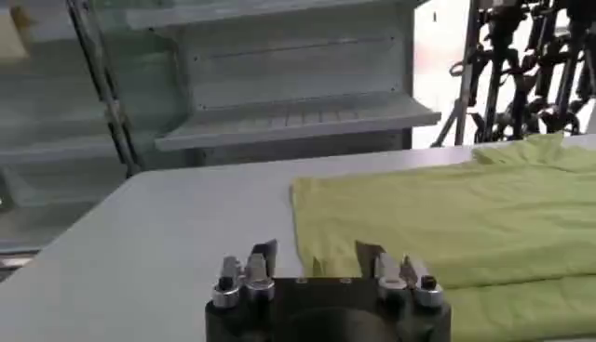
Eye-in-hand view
Which is the far one, the spot at pixel 107,27 or the spot at pixel 373,235? Use a full sentence.
Of the spot at pixel 107,27 and the spot at pixel 373,235, the one farther from the camera is the spot at pixel 107,27.
how far apart the spot at pixel 107,27 and the spot at pixel 417,233
Round it. Use a full sentence.
A string stretched from the spot at pixel 107,27 to the spot at pixel 417,233 would measure 0.93 m.
Find the distance between the spot at pixel 274,32 and the camera. Round it. Use a full sentence.
As far as I can tell, the spot at pixel 274,32 is 1.19 m from the camera.
Give me the direct distance from the spot at pixel 114,67 to the spot at pixel 274,32. Round it. Reply in plain English.
Straight-line distance, the spot at pixel 114,67 to the spot at pixel 274,32: 0.60 m.
Of the spot at pixel 114,67 and the spot at pixel 381,227, which is a longer way from the camera? Use a full sentence.
In this photo, of the spot at pixel 114,67 and the spot at pixel 381,227, the more distant one is the spot at pixel 114,67.
From the camera, how far is the spot at pixel 417,233? Round it. Use a full sentence.
The camera is separated from the spot at pixel 417,233 by 0.32 m.
